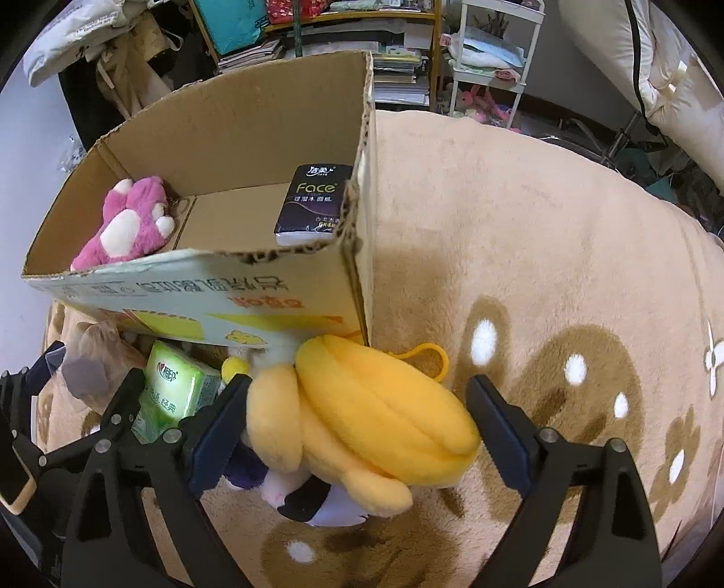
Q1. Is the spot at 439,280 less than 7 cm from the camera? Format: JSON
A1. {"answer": false}

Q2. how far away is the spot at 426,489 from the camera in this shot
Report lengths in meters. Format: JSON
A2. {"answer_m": 0.135}

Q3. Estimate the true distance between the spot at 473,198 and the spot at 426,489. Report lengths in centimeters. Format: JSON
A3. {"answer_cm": 20.8}

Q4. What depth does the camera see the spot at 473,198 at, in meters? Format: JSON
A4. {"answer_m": 0.197}

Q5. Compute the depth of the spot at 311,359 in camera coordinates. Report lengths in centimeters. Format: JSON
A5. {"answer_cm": 9.0}

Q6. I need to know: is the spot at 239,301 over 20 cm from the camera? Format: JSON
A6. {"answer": false}

